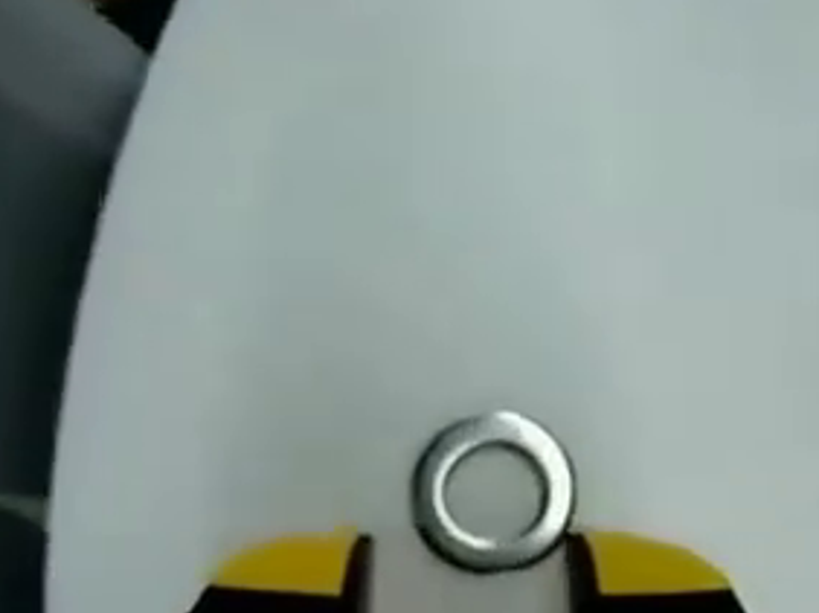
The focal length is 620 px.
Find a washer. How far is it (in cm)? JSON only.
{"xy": [469, 550], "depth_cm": 12.2}
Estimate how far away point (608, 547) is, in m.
0.095
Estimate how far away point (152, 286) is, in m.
0.163
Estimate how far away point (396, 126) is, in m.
0.180
